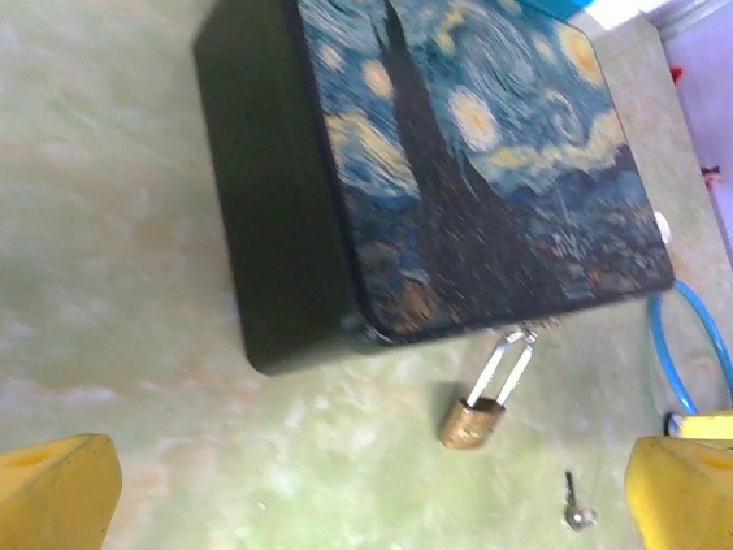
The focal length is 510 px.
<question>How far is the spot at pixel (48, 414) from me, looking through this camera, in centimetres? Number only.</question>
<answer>17.1</answer>
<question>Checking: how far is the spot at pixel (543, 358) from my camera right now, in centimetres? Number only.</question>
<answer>34.8</answer>
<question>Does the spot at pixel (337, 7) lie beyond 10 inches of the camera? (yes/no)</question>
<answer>No</answer>
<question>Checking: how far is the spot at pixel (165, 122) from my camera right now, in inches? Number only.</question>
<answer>9.0</answer>
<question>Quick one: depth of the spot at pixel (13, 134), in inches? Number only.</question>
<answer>7.4</answer>
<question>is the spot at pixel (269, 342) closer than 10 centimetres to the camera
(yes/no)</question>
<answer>No</answer>
